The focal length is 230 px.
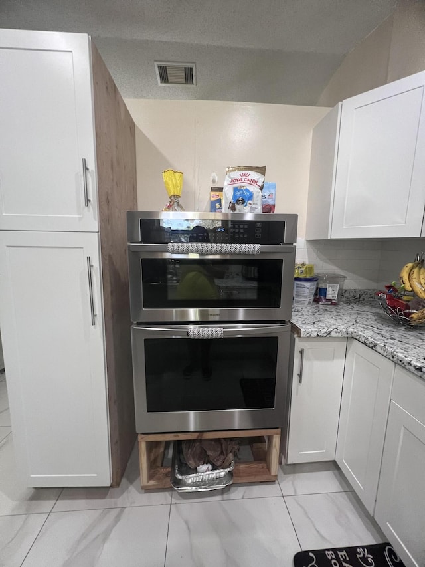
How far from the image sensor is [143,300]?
100 cm

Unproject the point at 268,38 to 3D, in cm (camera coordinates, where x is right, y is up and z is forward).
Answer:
(39, 172, 158)

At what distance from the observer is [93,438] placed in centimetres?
107

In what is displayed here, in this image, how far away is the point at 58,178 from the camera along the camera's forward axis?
918 mm

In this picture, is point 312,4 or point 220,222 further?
point 312,4

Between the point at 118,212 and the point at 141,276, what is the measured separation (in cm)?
45

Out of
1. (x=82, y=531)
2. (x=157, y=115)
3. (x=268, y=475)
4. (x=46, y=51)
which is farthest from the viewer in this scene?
(x=157, y=115)

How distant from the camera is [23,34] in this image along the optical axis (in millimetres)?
828

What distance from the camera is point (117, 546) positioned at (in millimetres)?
949

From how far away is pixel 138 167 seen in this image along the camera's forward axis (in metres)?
1.54

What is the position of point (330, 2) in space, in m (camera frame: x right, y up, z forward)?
(0.70, 1.67, 1.34)

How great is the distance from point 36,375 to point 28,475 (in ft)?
1.71

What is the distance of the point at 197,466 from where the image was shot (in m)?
1.20

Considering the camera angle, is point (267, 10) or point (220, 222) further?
point (267, 10)

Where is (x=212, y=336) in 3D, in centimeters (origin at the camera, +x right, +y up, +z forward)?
(0, -24, 100)

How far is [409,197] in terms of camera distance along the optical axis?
1135 mm

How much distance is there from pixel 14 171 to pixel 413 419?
5.76 ft

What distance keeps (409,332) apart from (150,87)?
282 centimetres

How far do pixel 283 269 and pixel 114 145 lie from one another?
1029 millimetres

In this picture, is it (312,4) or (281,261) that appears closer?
(281,261)

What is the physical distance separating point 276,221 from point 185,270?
46cm

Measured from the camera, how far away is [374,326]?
114 centimetres

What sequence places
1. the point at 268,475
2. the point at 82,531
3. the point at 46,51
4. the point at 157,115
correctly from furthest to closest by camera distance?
the point at 157,115 > the point at 268,475 > the point at 82,531 > the point at 46,51
